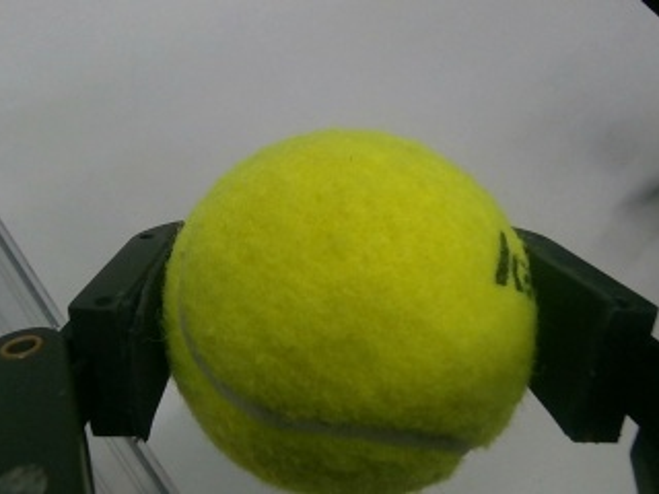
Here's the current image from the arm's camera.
**Less than 0.8 inches from the camera: is that where point x=324, y=299 is? Answer in JSON.**
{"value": false}

**Less than 7 inches from the camera: is that where point x=573, y=410 is? Answer in JSON.**
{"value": true}

**Less than 3.4 inches from the camera: is that where point x=110, y=188 is? Answer in JSON.**
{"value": false}

